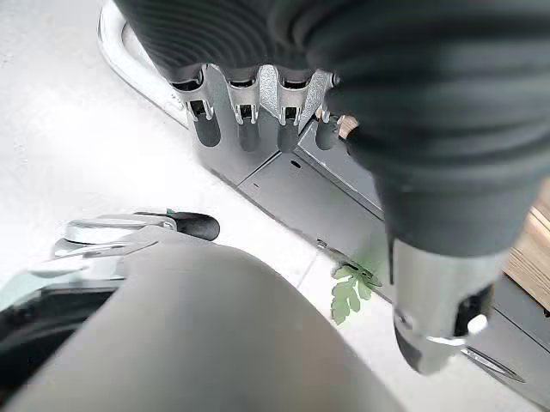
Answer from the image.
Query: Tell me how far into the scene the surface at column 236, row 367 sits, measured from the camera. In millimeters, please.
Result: about 137 mm
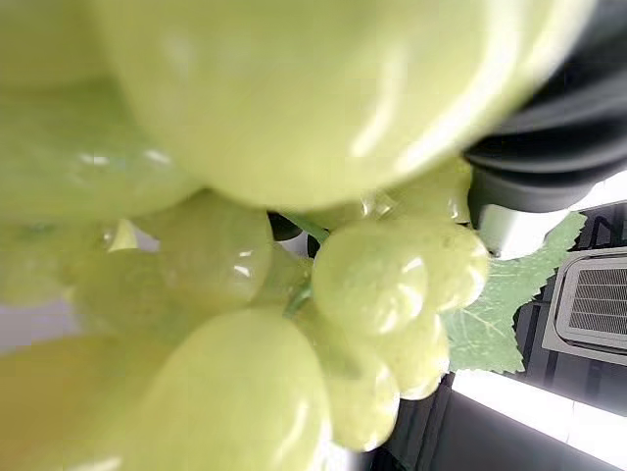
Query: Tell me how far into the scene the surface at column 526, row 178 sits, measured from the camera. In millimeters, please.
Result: about 62 mm
